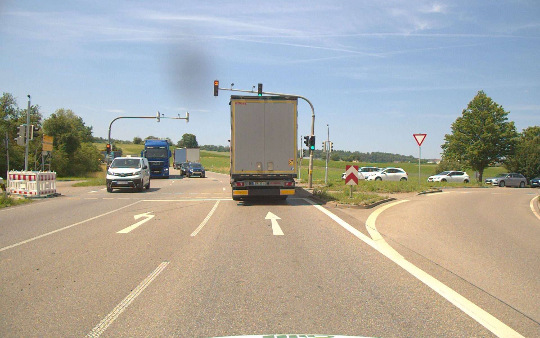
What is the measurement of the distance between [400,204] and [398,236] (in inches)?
307

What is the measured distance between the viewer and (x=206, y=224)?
11814 millimetres

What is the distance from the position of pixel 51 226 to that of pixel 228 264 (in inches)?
237

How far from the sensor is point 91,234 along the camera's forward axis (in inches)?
389

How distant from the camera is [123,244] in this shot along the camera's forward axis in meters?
8.74

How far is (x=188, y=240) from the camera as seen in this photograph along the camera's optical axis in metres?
9.30

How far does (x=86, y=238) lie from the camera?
9.41 m

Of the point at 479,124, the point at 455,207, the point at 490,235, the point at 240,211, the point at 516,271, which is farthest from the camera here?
the point at 479,124

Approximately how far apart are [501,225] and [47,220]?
12835 millimetres

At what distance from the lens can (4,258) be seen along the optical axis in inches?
289

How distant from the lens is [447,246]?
924 centimetres

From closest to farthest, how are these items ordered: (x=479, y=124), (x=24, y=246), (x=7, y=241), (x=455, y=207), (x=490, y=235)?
(x=24, y=246), (x=7, y=241), (x=490, y=235), (x=455, y=207), (x=479, y=124)

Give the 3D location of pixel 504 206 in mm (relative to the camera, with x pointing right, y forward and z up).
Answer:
(10082, 19909, -1669)

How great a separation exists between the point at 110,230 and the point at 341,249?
5316 millimetres

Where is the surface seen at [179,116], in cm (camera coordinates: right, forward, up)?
(-879, 4210, 441)

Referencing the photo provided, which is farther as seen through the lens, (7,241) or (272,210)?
(272,210)

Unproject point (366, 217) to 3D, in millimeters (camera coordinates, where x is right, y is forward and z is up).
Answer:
(2785, 13689, -1479)

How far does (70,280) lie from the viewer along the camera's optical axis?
5.99m

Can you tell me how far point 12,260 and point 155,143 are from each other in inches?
1607

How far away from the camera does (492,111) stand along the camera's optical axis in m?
54.5

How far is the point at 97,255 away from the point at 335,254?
4072 mm

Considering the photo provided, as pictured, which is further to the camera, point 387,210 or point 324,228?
point 387,210

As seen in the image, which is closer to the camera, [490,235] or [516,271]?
[516,271]
